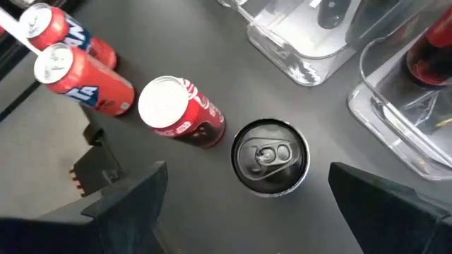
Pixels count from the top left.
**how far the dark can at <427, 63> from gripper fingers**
Around 0.265 meters

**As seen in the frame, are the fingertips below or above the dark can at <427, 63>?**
Below

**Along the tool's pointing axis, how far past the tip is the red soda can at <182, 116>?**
Around 0.116 meters

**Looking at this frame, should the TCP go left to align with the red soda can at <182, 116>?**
Yes

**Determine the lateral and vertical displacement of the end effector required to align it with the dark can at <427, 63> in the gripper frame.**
0.207 meters right / 0.036 meters up

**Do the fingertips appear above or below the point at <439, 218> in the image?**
Above

